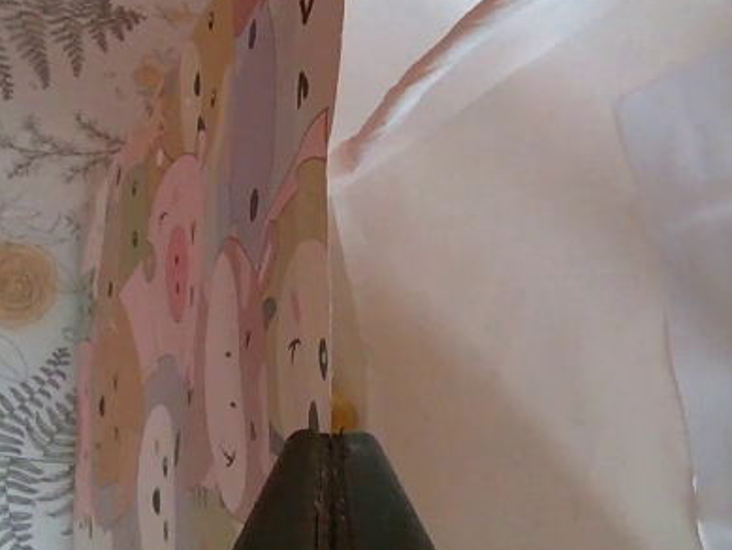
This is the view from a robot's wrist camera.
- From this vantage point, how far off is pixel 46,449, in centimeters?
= 31.6
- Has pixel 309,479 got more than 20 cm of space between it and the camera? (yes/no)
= No
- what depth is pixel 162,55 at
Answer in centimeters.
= 38.6
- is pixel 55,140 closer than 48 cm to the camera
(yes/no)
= Yes
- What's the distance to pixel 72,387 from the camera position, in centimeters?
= 32.7
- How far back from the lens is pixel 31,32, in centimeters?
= 35.4
